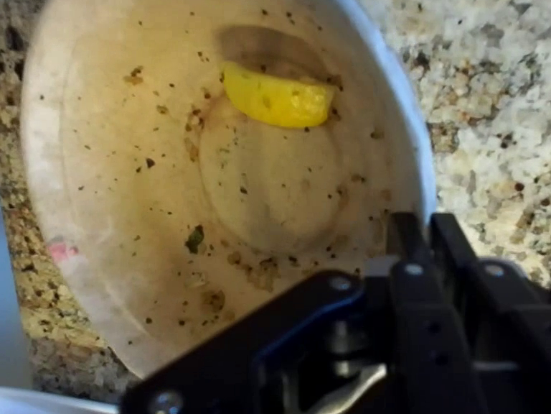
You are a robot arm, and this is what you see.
Query: So how far away from us is the spot at (325, 62) in this picture? No need to be exact.
Result: 9 inches
Query: Does the gap between the lens and the spot at (237, 37) exceed 4.1 inches?
Result: Yes
Query: From the camera, how far is the spot at (496, 356)? No need to be exact.
Result: 4 inches
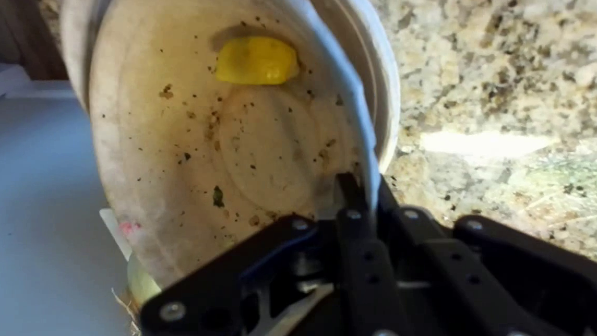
Query: So how far away from us is the spot at (369, 202) in this picture? No need to be exact.
Result: 6 inches
Query: Does the gap between the lens and the spot at (445, 182) exceed 4.6 inches?
Result: Yes
Query: From the camera, how far is the spot at (356, 189)? No need to be exact.
Result: 6 inches
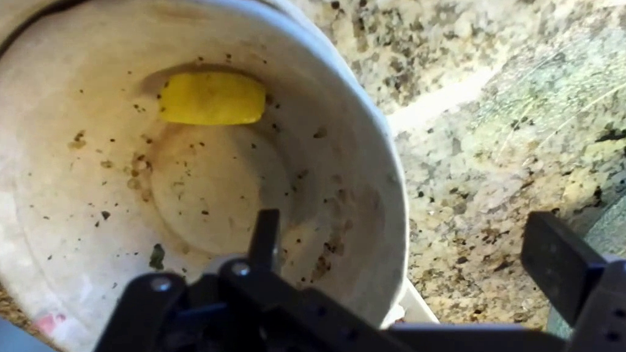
Query: So how far away from us is the spot at (447, 205) in this picture? No need to be exact.
Result: 13 inches
Query: Does the gap between the lens and the spot at (521, 133) exceed 8 inches?
Result: Yes
Query: From the camera, how far is the spot at (190, 46)? No need to be exact.
Result: 7 inches
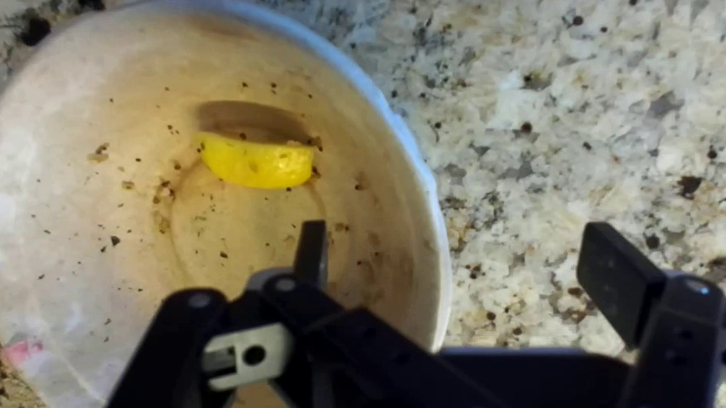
Query: So how far away from us is the spot at (689, 340) in this picture? No need to be exact.
Result: 4 inches
Query: Does the gap between the lens and the spot at (452, 51) exceed 20 inches?
Result: No
Query: From the camera, how far is the spot at (101, 267)? No need to be exact.
Result: 10 inches
